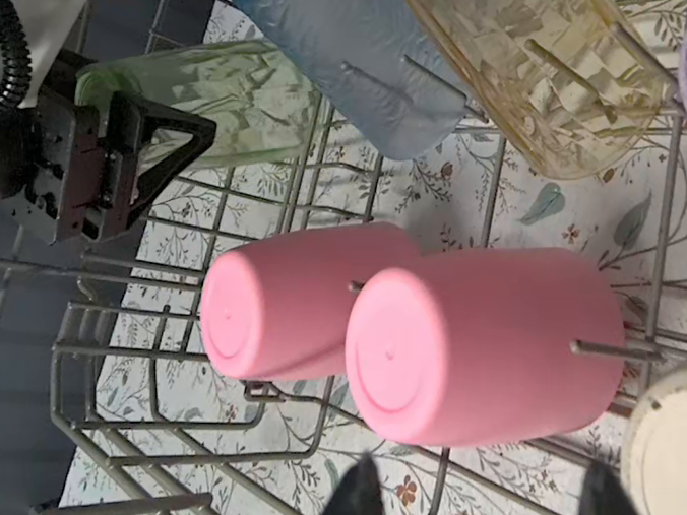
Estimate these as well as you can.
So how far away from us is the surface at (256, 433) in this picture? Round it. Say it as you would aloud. Twenty-three inches.
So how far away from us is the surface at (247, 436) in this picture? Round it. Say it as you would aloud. Twenty-three inches.
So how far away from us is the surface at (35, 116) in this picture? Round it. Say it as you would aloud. Fourteen inches.
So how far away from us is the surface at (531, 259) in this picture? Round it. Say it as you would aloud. Eleven inches.
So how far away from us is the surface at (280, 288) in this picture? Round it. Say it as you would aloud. Fourteen inches.
